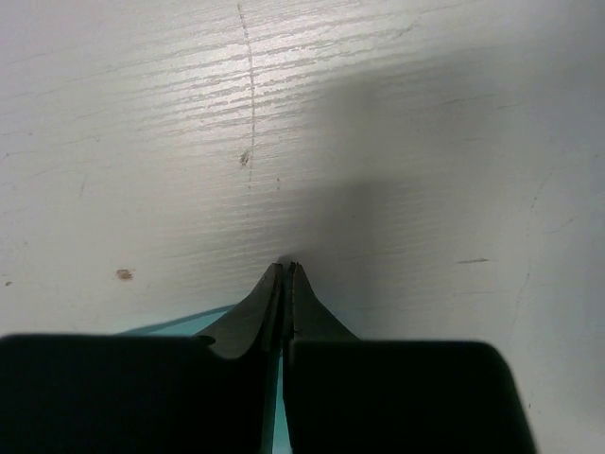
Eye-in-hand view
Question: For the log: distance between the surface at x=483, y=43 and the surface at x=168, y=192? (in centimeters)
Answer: I get 12 centimeters.

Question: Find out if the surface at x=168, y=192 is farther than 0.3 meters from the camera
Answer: Nope

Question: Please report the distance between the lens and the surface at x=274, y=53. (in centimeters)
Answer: Looks like 13 centimeters.

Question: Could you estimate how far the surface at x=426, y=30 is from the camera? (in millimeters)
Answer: It's about 120 millimeters away.

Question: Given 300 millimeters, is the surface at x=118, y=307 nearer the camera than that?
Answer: Yep

